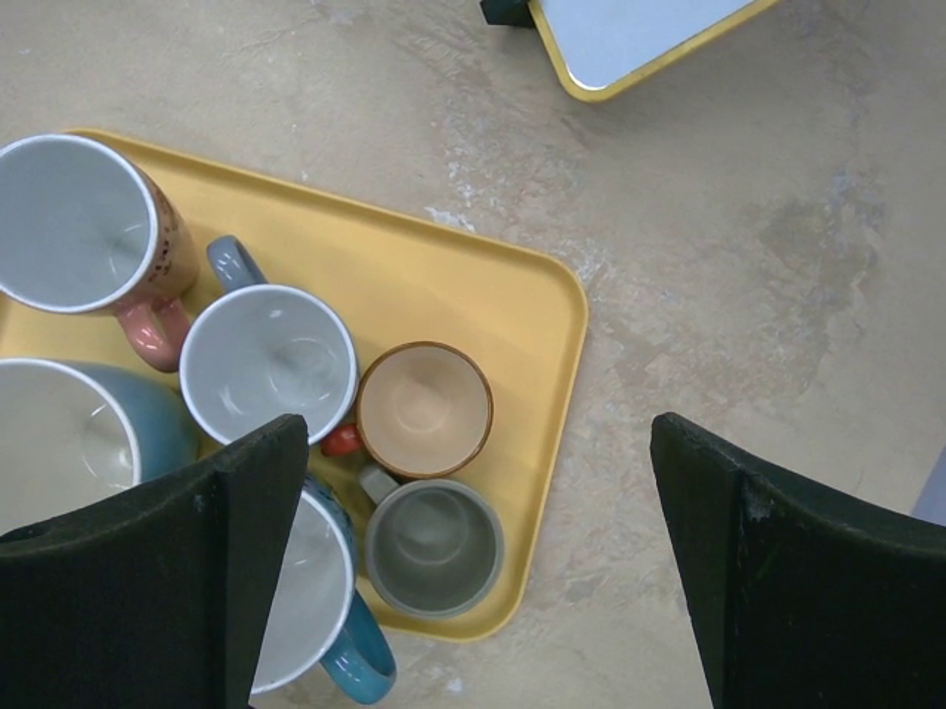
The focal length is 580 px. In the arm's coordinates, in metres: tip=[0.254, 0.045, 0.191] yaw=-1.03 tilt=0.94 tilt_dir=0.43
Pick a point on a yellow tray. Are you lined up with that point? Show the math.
Yellow tray: pixel (504, 297)
Spot straight below the gripper: (436, 402)
Offset right in the picture ≈ 0.040 m
Offset up in the picture ≈ 0.059 m
Picture right, in the arm's axes = (cos(yaw), sin(yaw)) = (cos(-1.03), sin(-1.03)) = (0.515, -0.857)
Picture up, in the arm's axes = (-sin(yaw), cos(yaw)) = (0.857, 0.515)
Move = offset right × picture right + offset up × picture up = 0.040 × (0.515, -0.857) + 0.059 × (0.857, 0.515) = (0.071, -0.004) m
Target = tip + move = (0.254, 0.045) + (0.071, -0.004) = (0.325, 0.041) m
Distance to move = √(0.071² + (-0.004)²) = 0.071 m
Lined up (within 0.02 m)? 0.071 ≥ 0.02, so no
